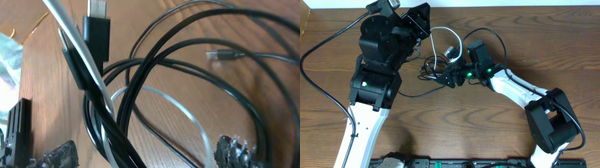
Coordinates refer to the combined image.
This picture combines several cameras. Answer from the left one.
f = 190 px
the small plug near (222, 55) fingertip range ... 18 centimeters.
